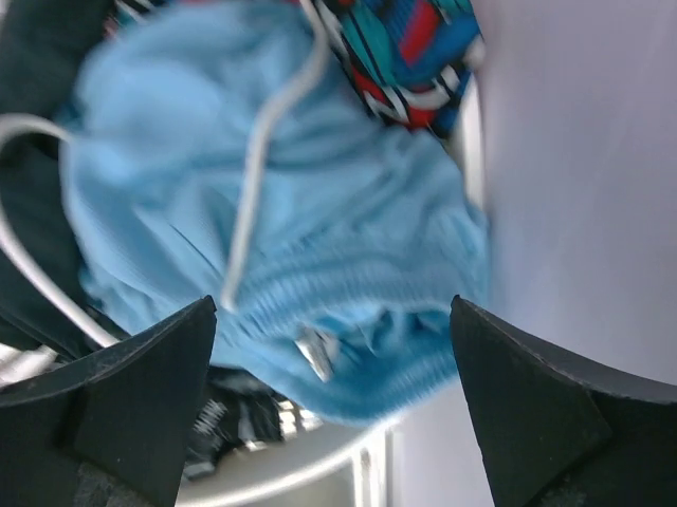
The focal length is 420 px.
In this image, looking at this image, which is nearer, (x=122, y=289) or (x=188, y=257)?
(x=188, y=257)

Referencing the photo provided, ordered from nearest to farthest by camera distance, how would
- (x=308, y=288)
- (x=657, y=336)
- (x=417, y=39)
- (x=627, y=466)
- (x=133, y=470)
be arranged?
1. (x=627, y=466)
2. (x=133, y=470)
3. (x=657, y=336)
4. (x=417, y=39)
5. (x=308, y=288)

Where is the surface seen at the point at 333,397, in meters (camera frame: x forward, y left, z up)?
(0.264, 0.002, -0.092)

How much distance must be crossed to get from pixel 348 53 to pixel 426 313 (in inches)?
6.22

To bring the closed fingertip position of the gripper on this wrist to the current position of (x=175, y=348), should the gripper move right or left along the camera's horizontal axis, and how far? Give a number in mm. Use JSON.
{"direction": "left", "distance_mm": 43}

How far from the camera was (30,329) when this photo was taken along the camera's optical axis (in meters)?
0.233

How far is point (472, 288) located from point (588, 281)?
0.078 meters

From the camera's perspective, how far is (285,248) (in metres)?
0.232

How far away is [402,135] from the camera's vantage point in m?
0.229

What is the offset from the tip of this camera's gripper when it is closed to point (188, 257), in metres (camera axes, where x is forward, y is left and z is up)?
(0.047, 0.068, 0.019)

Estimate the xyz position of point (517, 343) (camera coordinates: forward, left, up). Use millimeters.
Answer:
(100, -44, -22)

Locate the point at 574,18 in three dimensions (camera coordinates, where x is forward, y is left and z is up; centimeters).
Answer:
(16.3, -9.5, 9.4)

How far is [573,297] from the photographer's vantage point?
18.2 cm

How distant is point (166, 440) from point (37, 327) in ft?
0.587

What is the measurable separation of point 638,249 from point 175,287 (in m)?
0.192

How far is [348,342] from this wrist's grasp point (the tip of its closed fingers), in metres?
0.146

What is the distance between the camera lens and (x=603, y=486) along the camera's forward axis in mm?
68

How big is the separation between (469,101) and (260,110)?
0.389 feet

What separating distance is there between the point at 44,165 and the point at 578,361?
0.879ft

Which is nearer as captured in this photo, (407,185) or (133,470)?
(133,470)

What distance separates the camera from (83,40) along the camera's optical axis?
9.14 inches

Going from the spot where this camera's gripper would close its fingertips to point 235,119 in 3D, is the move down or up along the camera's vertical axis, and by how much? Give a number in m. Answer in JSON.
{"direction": "up", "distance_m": 0.084}

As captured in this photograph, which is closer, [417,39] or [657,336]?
[657,336]

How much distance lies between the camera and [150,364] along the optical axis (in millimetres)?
99

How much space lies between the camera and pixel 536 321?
0.209 metres

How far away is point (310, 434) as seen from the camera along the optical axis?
295 mm

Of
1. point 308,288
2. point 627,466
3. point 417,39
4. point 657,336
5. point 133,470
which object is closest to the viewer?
point 627,466
